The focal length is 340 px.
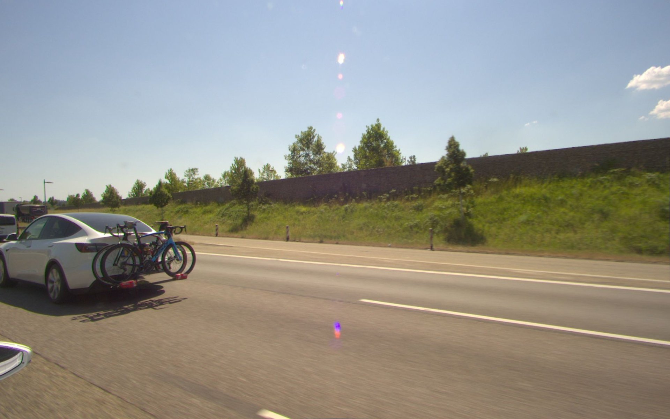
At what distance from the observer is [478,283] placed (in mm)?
8007

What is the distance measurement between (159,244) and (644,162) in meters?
24.8

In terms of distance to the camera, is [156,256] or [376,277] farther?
[376,277]

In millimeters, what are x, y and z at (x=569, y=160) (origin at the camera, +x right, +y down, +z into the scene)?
(14695, -3345, 21495)

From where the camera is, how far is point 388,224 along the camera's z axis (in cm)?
2461

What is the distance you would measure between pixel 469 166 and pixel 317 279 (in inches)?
795

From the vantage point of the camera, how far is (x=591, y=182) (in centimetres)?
1990

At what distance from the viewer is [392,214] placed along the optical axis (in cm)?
2558

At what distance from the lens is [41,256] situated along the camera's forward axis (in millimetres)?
6525

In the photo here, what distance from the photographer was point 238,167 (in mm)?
46335

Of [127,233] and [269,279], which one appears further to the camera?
[269,279]

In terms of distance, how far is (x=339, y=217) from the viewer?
28.3 metres

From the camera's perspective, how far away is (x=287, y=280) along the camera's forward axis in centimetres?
839

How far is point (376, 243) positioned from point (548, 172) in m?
12.4

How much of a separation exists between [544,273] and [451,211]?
13.2 m

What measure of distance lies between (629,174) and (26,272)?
26591mm

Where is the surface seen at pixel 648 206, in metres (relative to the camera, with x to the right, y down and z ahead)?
(15.49, -0.45, 16.94)

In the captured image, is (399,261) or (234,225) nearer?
(399,261)

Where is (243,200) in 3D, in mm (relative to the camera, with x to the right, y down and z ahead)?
(-11205, -1807, 41673)

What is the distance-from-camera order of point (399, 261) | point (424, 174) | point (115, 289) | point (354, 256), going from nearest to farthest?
1. point (115, 289)
2. point (399, 261)
3. point (354, 256)
4. point (424, 174)

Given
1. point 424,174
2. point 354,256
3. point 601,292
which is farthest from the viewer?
point 424,174

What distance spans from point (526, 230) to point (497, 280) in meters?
12.4

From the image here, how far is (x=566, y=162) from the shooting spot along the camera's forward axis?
2161 cm
